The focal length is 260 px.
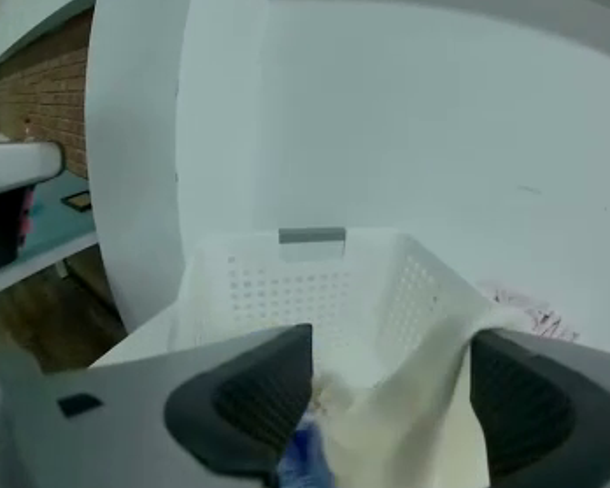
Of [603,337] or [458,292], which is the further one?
[603,337]

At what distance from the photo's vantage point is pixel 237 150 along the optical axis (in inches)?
21.58

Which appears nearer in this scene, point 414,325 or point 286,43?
point 414,325

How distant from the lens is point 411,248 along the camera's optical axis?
0.318 meters

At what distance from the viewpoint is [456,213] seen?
0.438m

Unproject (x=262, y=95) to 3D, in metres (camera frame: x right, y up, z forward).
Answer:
(-0.104, 0.304, 0.523)

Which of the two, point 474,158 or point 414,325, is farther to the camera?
point 474,158

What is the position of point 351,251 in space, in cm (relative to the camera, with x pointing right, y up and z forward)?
(5.7, -1.1, 33.5)

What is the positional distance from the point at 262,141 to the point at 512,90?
509 mm

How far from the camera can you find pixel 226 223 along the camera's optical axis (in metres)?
0.594

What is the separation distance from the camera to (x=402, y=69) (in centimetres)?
37.9

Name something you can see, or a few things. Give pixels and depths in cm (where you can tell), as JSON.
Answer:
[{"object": "crumpled cream cloth", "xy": [409, 443]}, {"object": "grey handle", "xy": [312, 236], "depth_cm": 31.7}]

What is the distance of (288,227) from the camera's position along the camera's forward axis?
0.623 meters

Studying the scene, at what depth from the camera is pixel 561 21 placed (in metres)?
0.207

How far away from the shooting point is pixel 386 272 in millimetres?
355

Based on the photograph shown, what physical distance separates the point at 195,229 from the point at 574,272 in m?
0.765

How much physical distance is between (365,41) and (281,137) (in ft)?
0.839

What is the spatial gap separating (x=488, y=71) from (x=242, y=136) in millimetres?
494
